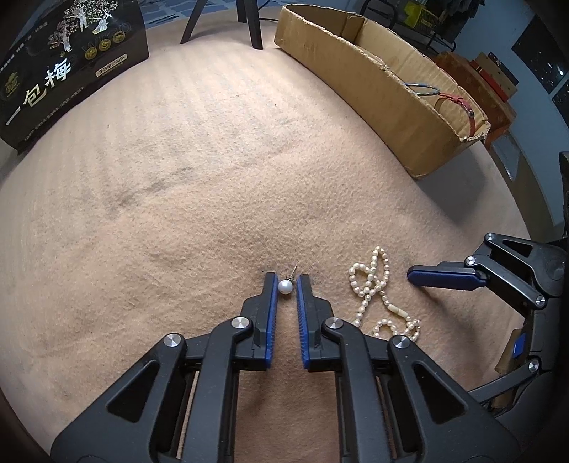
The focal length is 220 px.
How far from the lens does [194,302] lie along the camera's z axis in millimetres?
110

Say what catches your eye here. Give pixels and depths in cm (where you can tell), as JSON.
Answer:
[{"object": "pearl stud earring", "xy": [285, 286], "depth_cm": 11.9}, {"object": "necklace", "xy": [370, 281]}, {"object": "long cardboard box", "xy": [391, 93], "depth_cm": 13.5}, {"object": "black printed bag", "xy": [64, 71]}]

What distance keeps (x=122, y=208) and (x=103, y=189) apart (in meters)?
0.029

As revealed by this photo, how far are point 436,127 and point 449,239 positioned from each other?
3.95 inches

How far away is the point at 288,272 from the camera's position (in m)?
0.125

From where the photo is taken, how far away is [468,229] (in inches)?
6.66

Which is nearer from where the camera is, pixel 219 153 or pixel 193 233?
pixel 193 233

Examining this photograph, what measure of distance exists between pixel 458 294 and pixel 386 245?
93mm

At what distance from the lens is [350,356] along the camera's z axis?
0.061m

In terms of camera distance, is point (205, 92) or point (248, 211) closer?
point (248, 211)

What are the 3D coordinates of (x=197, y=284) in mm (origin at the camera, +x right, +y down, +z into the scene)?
(-49, 33, 114)

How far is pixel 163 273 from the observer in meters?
0.112

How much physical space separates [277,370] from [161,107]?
0.223 m

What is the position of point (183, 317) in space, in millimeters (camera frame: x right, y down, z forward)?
(-57, 52, 105)

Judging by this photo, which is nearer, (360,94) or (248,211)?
(248,211)

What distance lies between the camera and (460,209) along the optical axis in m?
0.175

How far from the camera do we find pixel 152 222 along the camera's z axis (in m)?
0.121

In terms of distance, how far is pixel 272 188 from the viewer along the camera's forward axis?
5.61 inches
